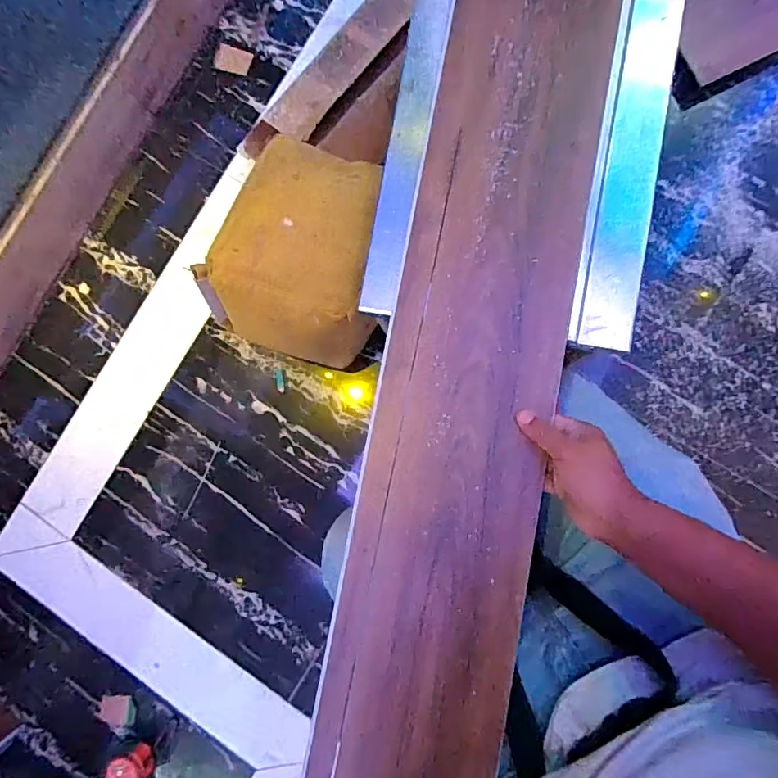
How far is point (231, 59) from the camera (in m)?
0.883
